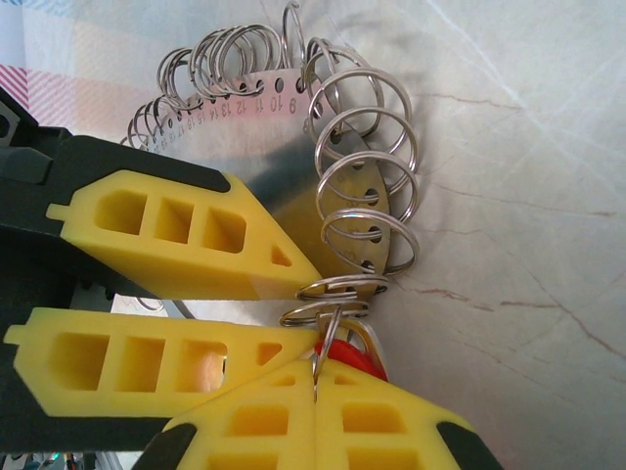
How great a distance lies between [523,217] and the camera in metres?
0.071

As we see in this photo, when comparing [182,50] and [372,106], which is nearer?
[372,106]

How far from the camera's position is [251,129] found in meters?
0.126

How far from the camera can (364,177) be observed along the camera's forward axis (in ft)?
0.306

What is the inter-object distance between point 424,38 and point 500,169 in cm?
3.4

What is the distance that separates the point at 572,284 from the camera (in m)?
0.066

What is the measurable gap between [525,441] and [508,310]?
0.083 ft

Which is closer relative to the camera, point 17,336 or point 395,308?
point 17,336

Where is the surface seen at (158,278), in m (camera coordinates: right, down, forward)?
(-0.040, 0.011, 0.102)

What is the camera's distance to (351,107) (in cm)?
10.0

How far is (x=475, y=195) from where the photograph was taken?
77 millimetres

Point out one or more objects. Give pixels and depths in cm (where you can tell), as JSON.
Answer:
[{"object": "keys", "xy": [345, 354], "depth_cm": 9.3}, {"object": "keyring", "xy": [292, 147]}]

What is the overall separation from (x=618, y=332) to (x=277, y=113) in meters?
0.096

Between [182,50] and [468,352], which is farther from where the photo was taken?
[182,50]

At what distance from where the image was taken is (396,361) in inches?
3.75

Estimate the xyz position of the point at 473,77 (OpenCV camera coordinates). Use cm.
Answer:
(3.3, -3.1, 7.6)

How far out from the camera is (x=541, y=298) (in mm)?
70
